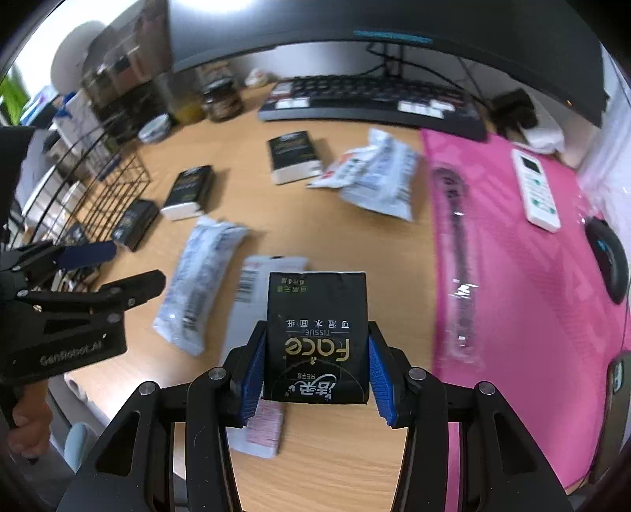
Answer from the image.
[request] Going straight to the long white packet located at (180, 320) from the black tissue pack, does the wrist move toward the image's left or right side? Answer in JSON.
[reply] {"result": "left"}
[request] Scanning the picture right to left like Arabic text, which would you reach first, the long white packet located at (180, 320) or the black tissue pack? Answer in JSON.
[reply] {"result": "the black tissue pack"}
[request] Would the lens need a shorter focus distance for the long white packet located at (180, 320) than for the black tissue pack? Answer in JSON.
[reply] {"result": "no"}
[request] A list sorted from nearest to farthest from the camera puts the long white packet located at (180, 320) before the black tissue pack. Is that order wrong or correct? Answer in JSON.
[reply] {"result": "wrong"}
